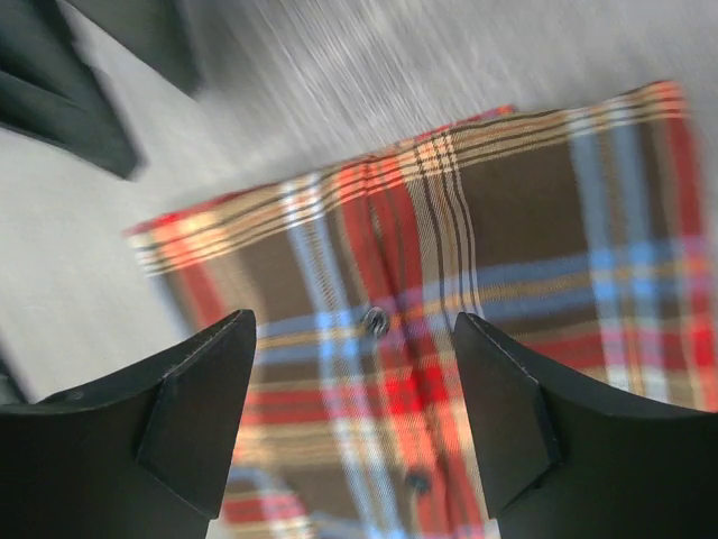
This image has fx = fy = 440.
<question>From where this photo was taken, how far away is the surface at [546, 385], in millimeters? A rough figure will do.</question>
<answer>around 83 mm</answer>
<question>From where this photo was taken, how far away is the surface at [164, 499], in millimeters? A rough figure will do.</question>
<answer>around 84 mm</answer>
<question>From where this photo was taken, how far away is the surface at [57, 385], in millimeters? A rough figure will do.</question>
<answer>around 345 mm</answer>
